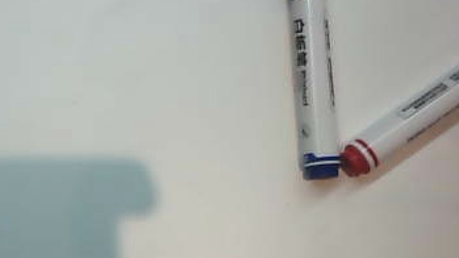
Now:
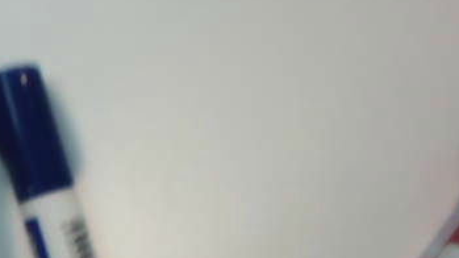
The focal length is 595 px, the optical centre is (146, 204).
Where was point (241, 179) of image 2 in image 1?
out of view
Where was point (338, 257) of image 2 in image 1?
out of view
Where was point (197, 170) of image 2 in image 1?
out of view
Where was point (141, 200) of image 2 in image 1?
out of view
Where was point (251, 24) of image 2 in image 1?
out of view
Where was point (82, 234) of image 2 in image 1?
out of view
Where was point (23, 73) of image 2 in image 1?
out of view
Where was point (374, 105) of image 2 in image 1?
out of view
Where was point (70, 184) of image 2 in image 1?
out of view
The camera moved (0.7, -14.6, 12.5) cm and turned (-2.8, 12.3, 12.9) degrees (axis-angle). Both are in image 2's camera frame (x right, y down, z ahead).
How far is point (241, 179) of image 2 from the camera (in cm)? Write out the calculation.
In image 1: out of view, so can't triangulate
Estimated depth ≈ 16.7 cm
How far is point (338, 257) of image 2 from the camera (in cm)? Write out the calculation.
In image 1: out of view, so can't triangulate
Estimated depth ≈ 17.0 cm
